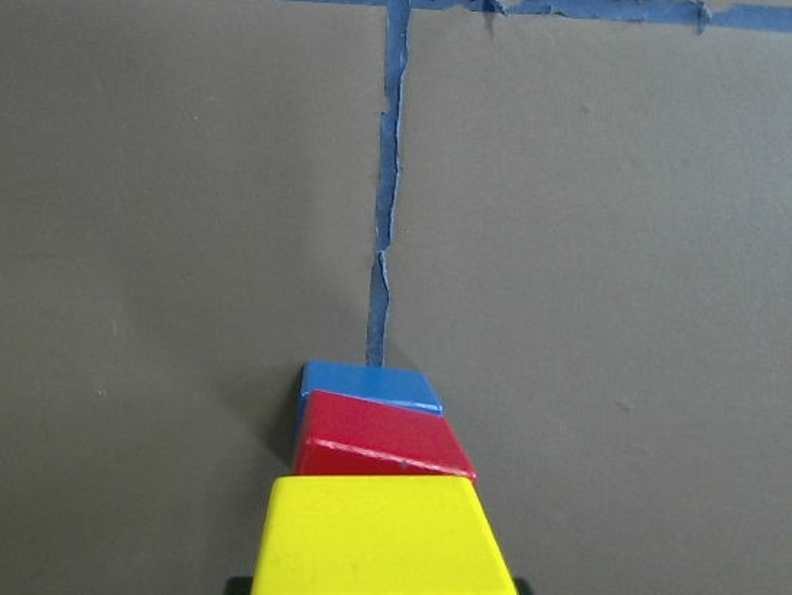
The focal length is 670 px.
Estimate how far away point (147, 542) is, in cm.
28.7
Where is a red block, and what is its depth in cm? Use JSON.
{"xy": [350, 436], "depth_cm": 19.6}
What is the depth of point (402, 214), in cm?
28.0
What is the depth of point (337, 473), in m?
0.188
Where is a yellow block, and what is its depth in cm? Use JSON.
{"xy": [344, 536], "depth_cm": 14.7}
